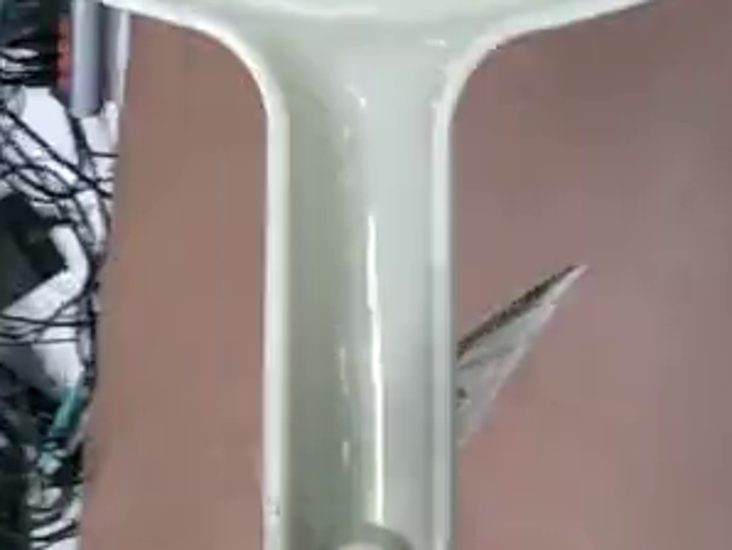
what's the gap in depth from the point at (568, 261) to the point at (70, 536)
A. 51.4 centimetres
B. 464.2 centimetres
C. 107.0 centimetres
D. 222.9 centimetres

A.

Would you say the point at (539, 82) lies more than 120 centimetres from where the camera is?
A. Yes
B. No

B.

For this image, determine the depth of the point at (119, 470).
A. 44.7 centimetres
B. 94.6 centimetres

B.

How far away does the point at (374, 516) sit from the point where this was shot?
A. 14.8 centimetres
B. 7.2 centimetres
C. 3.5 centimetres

A.

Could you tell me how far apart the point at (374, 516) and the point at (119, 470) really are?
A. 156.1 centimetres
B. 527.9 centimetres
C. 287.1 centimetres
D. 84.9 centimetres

D.

